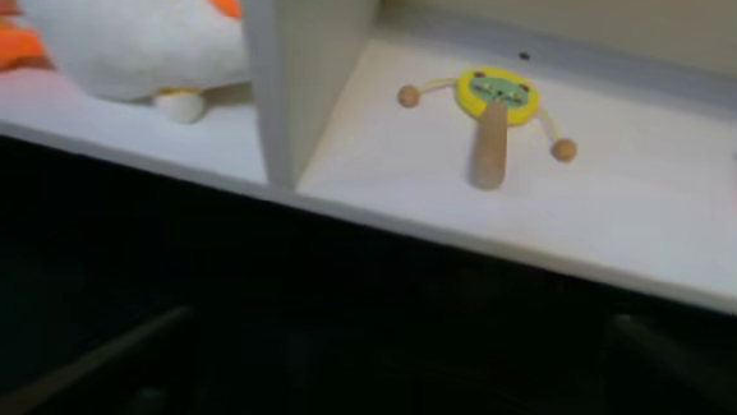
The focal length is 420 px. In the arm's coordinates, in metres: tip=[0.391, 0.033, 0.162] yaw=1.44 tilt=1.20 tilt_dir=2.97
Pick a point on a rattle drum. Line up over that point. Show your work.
Rattle drum: at (492, 116)
Where the gripper would land: (381, 389)
Gap right in the picture ≈ 0.054 m
Gap up in the picture ≈ 0.143 m
Picture right, in the arm's axes = (cos(yaw), sin(yaw)) = (cos(1.44), sin(1.44)) = (0.130, 0.991)
Picture up, in the arm's axes = (-sin(yaw), cos(yaw)) = (-0.991, 0.130)
Move = gap right × picture right + gap up × picture up = 0.054 × (0.130, 0.991) + 0.143 × (-0.991, 0.130) = (-0.135, 0.072) m
New position = tip + move = (0.391, 0.033) + (-0.135, 0.072) = (0.256, 0.105) m
Distance to move = √((-0.135)² + 0.072²) = 0.153 m
Already lined up (within 0.02 m)? 0.153 ≥ 0.02, so no
